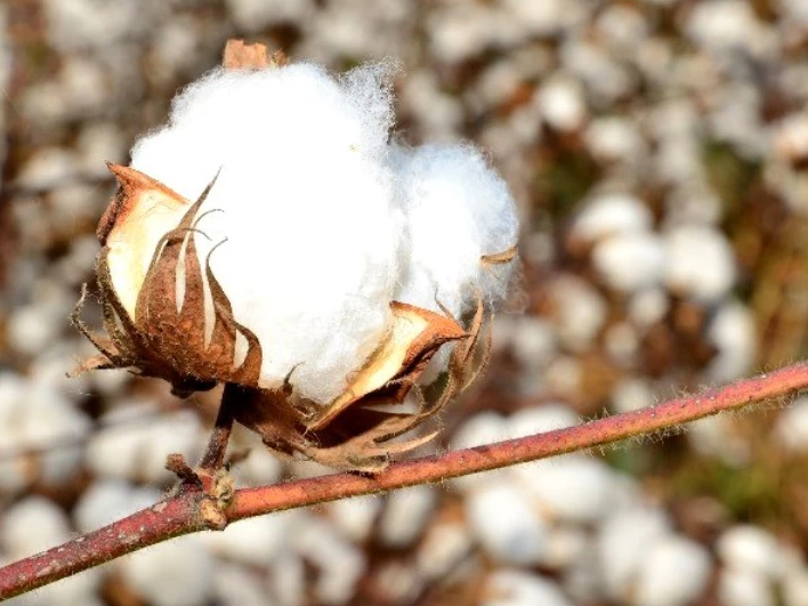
Distance of the open cotton boll @ <291, 209> from the lens?
[1] 441 millimetres [2] 279 millimetres [3] 697 millimetres [4] 177 millimetres
2
Is the dried boll husk @ <229, 353> small enough across to fit a 88 millimetres opening?
[1] No [2] Yes
2
Distance of the dried boll husk @ <229, 353> from the lens?
[1] 182 millimetres [2] 119 millimetres [3] 428 millimetres [4] 279 millimetres
4
